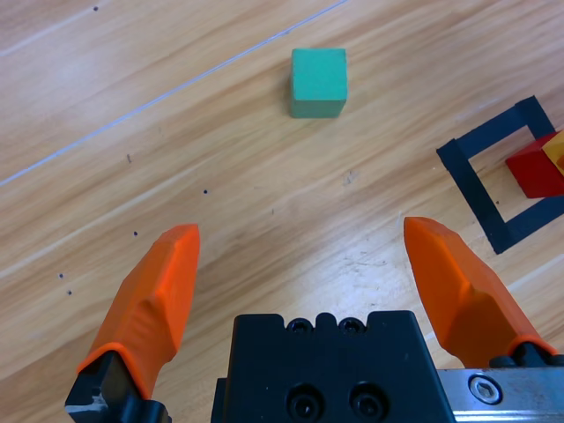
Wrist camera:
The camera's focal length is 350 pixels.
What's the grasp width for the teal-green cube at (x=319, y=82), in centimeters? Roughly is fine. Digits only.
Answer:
4
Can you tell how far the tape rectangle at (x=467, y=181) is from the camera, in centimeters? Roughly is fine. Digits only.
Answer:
30
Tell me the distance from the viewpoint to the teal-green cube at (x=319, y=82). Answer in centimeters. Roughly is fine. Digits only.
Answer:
26
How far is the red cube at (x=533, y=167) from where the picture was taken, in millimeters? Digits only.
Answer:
274
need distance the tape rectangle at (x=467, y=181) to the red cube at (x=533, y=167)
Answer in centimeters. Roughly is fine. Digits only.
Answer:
5
